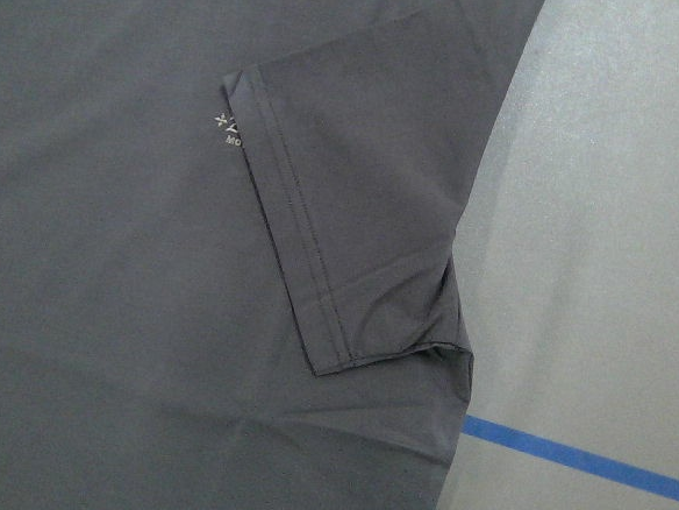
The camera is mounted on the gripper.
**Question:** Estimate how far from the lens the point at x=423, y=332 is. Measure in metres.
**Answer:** Roughly 0.277 metres

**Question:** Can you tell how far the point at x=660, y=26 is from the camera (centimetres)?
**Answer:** Roughly 29.0 centimetres

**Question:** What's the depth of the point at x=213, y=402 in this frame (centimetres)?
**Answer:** Roughly 29.2 centimetres

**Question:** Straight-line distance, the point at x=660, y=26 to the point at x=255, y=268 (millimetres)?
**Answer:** Roughly 256 millimetres

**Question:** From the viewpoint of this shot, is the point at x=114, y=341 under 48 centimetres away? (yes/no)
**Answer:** Yes

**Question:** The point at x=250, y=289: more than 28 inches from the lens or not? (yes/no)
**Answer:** No

